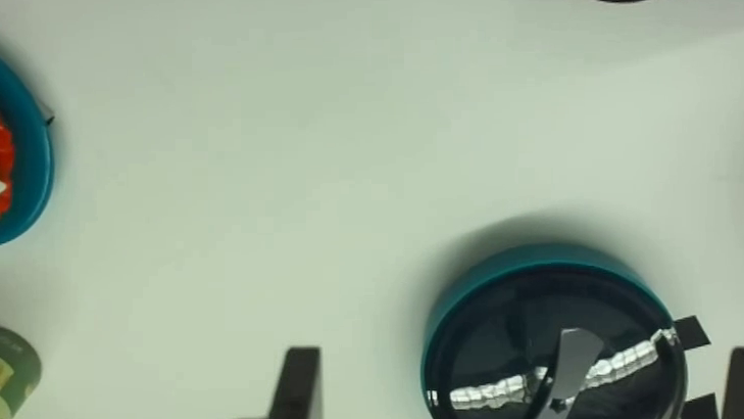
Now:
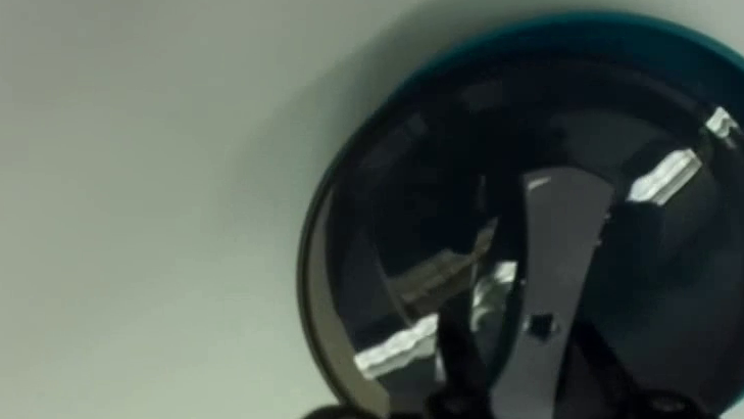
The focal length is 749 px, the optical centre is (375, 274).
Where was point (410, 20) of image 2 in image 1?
[487, 225]
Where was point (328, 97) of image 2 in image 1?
[429, 250]
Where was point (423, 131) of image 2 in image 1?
[491, 296]
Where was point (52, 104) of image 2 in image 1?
[265, 214]
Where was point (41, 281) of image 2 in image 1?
[211, 307]
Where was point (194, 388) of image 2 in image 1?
hidden
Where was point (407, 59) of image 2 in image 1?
[479, 243]
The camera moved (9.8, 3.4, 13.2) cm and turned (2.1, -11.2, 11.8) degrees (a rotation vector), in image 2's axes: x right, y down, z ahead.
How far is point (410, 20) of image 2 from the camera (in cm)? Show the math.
Same point in image 1: (487, 225)
Lens distortion: small
With the camera's turn undone = (487, 225) rotated by (-2.1, 11.2, -11.8) degrees = (631, 212)
Disparity in x = 631 - 410 = 221 px
Pixels from centre = 631 - 375 = 256 px
Depth = (focal length · move right - pixels from centre · move ahead) / disparity = (749 · 9.8 - 256 · 13.2) / 221 = (7340.2 - 3379.2) / 221 = 3961 / 221 = 17.9 cm
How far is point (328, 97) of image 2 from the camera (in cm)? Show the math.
Same point in image 1: (429, 250)
Lens distortion: small
With the camera's turn undone = (429, 250) rotated by (-2.1, 11.2, -11.8) degrees = (576, 251)
Disparity in x = 576 - 328 = 248 px
Pixels from centre = 576 - 375 = 201 px
Depth = (focal length · move right - pixels from centre · move ahead) / disparity = (749 · 9.8 - 201 · 13.2) / 248 = (7340.2 - 2653.2) / 248 = 4687 / 248 = 18.9 cm
